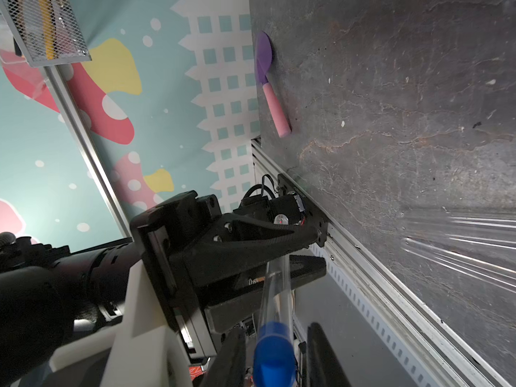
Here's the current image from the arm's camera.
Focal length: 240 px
Give me the depth of the test tube at pixel (275,360). A rough figure will do. 8 cm
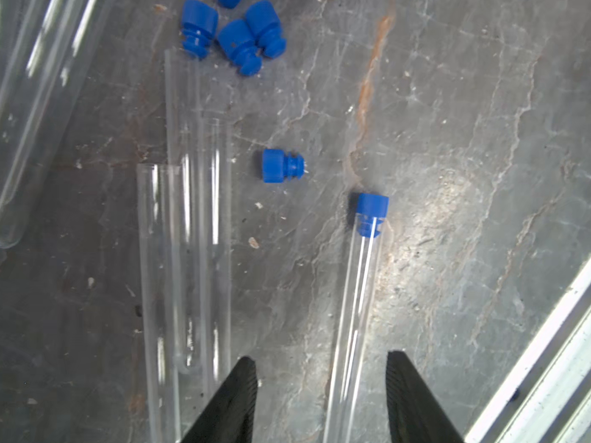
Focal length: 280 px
Give me the depth of the test tube at pixel (372,206). A rough figure will do. 14 cm
